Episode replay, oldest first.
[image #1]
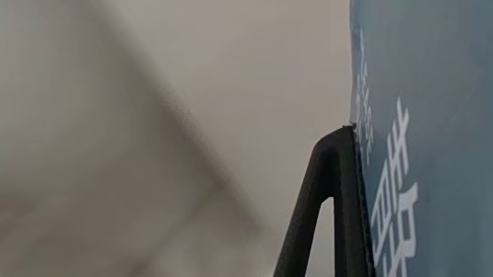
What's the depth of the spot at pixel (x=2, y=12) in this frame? 77 cm
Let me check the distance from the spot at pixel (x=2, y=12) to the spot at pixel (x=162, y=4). 44 cm
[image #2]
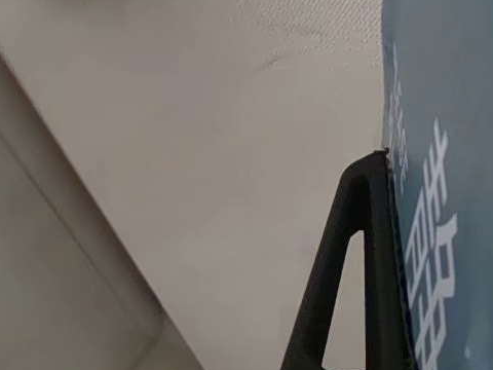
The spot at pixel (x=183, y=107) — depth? 33 cm
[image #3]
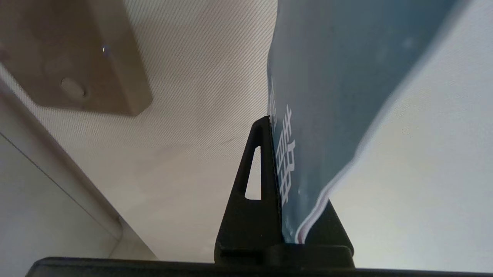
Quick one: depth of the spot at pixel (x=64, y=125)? 22 cm
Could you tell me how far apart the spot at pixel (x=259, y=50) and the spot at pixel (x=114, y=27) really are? 8 cm
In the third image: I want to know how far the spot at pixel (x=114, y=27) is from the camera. 14 cm
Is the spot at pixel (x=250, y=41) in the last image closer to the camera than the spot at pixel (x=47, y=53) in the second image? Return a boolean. True
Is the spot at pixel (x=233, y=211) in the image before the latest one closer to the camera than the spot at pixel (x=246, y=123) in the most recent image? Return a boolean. False
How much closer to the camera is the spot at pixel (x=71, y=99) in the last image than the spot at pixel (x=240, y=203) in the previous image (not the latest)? 20 cm
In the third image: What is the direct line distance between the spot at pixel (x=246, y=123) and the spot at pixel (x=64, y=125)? 17 cm
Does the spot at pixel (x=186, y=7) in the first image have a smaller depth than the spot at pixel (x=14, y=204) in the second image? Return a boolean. True
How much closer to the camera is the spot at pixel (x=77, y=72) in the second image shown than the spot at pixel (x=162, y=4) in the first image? 6 cm
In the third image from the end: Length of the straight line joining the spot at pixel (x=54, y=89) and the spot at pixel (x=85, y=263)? 33 cm
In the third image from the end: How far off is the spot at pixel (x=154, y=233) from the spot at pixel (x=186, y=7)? 77 cm
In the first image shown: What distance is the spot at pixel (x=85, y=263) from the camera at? 103 cm
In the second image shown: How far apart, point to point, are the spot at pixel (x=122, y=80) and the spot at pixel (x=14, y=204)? 54 cm
